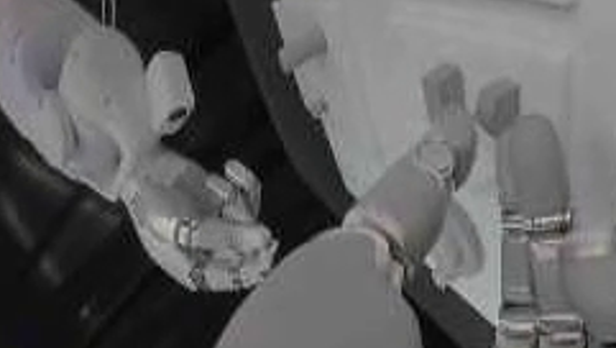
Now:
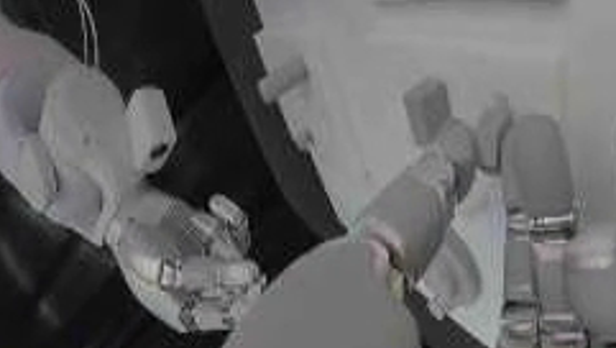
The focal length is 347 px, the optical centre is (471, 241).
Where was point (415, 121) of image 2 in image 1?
[431, 101]
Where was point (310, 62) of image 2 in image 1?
[329, 36]
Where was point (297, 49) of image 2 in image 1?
[317, 23]
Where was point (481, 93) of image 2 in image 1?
[493, 82]
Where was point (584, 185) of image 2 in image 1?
[580, 184]
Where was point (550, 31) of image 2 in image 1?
[560, 33]
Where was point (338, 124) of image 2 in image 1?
[354, 97]
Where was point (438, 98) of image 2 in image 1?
[453, 82]
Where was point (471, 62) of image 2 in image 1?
[486, 54]
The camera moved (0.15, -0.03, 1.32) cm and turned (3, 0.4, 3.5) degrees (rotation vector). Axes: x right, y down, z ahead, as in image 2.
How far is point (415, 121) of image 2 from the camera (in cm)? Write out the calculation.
Same point in image 1: (431, 101)
Lens distortion: too large to triangulate
Estimated depth ≈ 14.7 cm
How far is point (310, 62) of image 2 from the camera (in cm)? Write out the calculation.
Same point in image 1: (329, 36)
Lens distortion: too large to triangulate
Estimated depth ≈ 22.0 cm
